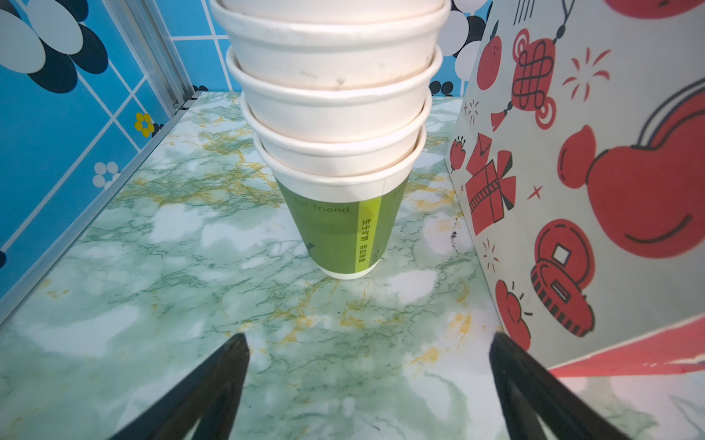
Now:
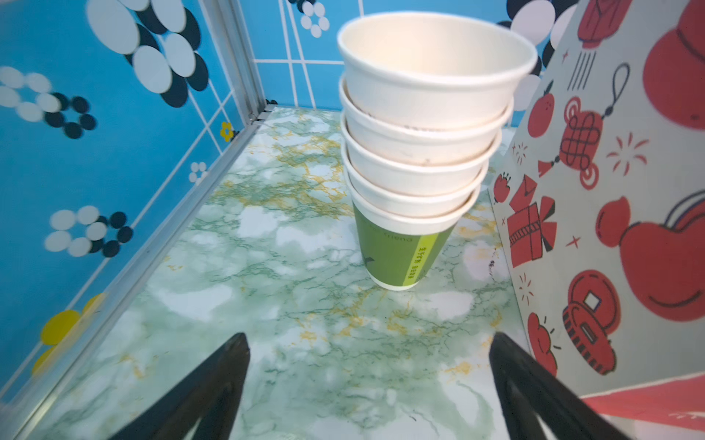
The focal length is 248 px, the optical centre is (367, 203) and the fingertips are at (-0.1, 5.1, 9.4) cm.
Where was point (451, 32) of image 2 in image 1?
out of view
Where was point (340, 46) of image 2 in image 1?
out of view
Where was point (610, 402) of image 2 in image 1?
[589, 365]
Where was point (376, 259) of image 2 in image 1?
[317, 244]
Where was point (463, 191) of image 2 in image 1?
[402, 131]
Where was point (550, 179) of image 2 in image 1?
[505, 129]
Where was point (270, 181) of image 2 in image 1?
[195, 173]
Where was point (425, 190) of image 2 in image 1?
[349, 132]
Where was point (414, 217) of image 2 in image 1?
[343, 176]
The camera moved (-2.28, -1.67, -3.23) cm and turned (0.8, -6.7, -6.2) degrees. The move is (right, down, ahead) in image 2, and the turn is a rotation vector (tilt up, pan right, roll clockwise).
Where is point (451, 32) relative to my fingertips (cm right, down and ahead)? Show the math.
Match in image 1: out of view, so can't triangulate
Depth ~ 14.1 cm
Right of the camera ~ 4.8 cm
Down from the camera ~ -9.1 cm
Offset = (right, down, depth) - fingertips = (4.8, -9.1, 14.1) - (-0.1, 5.1, 9.4) = (4.9, -14.2, 4.7) cm
Would closing now pinch that exact spot? no
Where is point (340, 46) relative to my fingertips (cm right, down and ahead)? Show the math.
Match in image 1: out of view, so can't triangulate
Depth ~ 10.2 cm
Right of the camera ~ -1.1 cm
Down from the camera ~ -6.1 cm
Offset = (right, down, depth) - fingertips = (-1.1, -6.1, 10.2) - (-0.1, 5.1, 9.4) = (-1.0, -11.2, 0.8) cm
Would closing now pinch that exact spot? no
